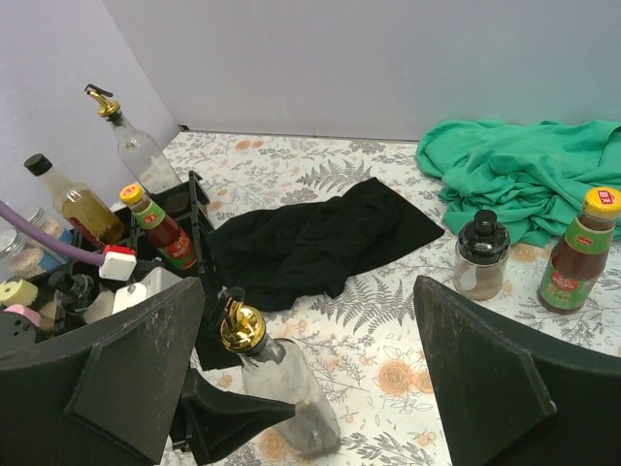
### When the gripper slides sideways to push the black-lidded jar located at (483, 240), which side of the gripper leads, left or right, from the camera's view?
right

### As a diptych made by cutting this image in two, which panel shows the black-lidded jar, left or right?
right

